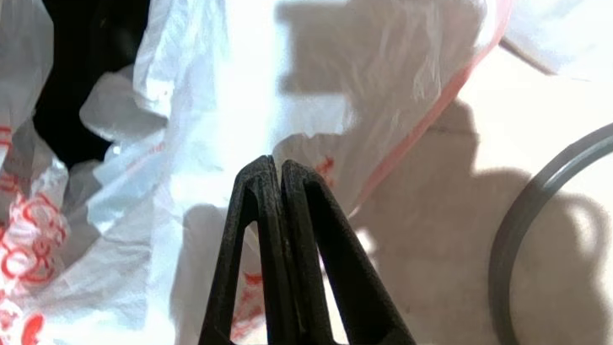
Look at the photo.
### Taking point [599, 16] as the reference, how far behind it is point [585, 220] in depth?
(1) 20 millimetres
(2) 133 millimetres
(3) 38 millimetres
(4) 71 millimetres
4

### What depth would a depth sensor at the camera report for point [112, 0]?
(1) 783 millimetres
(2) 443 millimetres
2

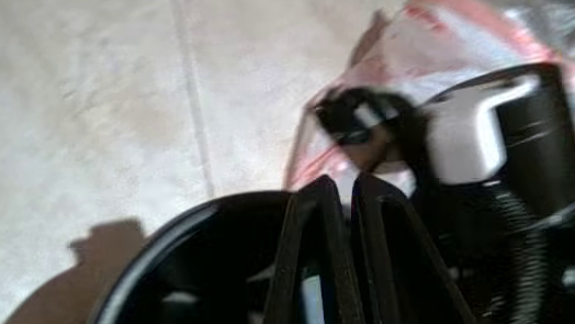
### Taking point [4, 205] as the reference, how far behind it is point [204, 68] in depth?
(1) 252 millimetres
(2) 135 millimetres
2

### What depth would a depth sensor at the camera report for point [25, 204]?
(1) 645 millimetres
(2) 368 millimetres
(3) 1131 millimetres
1

